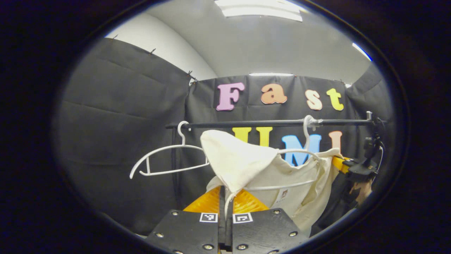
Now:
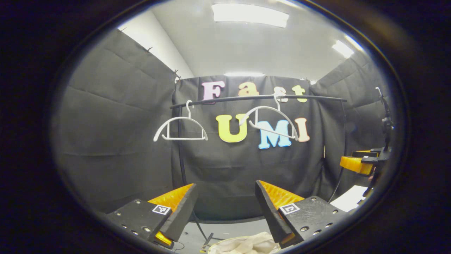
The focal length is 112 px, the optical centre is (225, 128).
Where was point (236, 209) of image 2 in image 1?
hidden
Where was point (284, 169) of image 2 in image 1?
hidden
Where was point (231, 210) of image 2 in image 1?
hidden
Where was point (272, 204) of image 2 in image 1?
on the gripper
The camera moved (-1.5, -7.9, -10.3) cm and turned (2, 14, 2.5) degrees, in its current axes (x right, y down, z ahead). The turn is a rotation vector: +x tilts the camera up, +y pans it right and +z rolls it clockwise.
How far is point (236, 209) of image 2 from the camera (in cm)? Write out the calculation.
In image 1: hidden, so can't triangulate
Estimated depth ≈ 61.3 cm
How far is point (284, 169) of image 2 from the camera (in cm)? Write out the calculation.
In image 1: hidden, so can't triangulate
Estimated depth ≈ 66.4 cm
